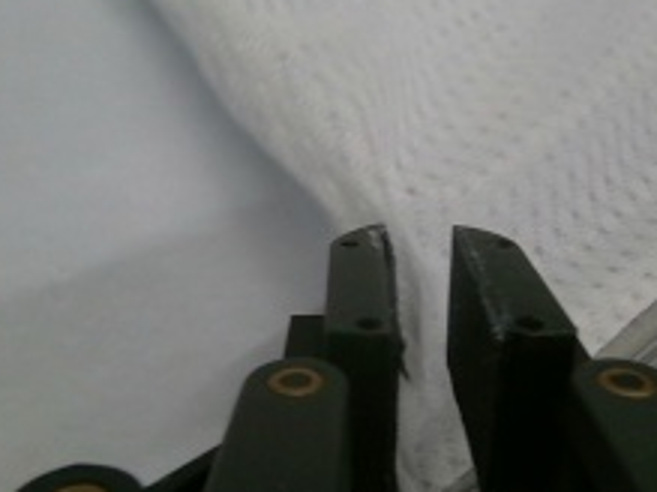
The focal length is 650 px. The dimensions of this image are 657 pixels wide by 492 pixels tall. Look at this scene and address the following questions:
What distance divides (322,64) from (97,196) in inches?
1.96

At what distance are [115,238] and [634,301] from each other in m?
0.12

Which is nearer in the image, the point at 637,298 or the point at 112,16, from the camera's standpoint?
the point at 112,16

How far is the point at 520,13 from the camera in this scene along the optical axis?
0.17 metres

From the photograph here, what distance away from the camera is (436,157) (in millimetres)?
137

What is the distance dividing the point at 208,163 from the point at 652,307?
11.4 cm

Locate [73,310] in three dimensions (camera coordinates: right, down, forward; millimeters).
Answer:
(-42, 11, 109)

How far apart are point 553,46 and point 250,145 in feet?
0.31

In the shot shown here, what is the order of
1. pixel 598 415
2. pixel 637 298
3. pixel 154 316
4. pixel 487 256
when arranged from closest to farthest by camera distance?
pixel 598 415 → pixel 487 256 → pixel 154 316 → pixel 637 298

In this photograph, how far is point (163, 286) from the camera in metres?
0.12

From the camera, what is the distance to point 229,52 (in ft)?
0.39

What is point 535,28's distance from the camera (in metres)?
0.17

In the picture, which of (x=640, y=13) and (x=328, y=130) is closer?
(x=328, y=130)

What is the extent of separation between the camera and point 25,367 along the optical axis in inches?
4.09

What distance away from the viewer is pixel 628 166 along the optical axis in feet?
0.56

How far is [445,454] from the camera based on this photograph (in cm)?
10.9

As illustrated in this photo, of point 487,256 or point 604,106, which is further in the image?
point 604,106

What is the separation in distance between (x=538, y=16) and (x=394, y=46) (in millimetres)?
52

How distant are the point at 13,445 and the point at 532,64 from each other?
142 millimetres

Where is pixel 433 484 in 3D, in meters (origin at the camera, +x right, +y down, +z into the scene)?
(0.018, 0.040, 0.107)

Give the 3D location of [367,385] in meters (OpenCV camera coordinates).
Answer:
(0.005, 0.016, 0.076)

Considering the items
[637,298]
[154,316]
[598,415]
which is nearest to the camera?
[598,415]

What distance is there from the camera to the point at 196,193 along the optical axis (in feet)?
0.41
